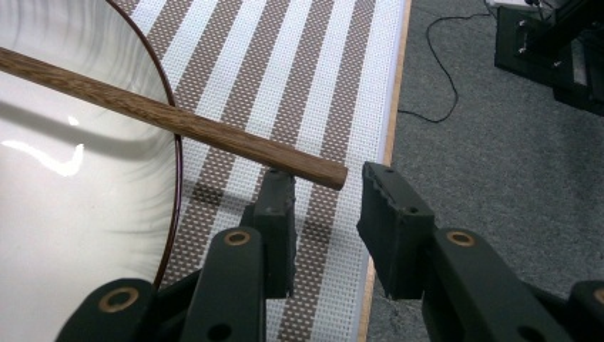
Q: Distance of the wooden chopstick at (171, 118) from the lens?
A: The camera is 8.5 centimeters from the wooden chopstick at (171, 118).
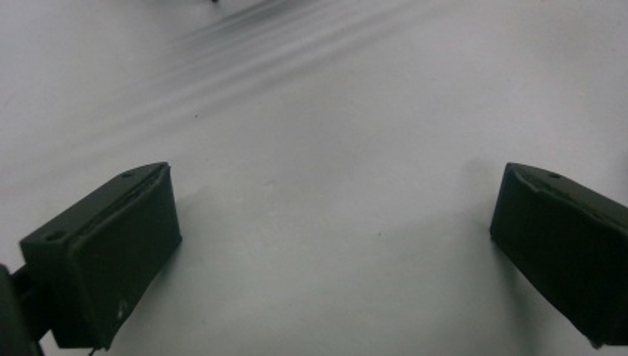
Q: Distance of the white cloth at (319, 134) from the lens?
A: The camera is 11.3 centimeters from the white cloth at (319, 134).
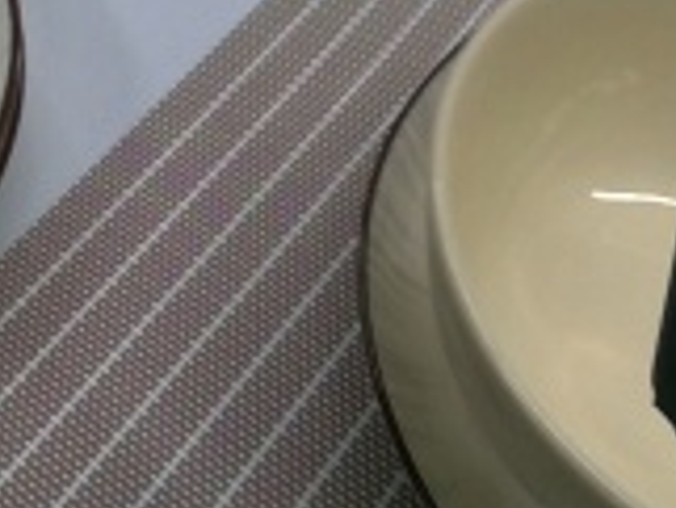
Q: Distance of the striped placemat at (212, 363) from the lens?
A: The camera is 20.4 centimeters from the striped placemat at (212, 363).
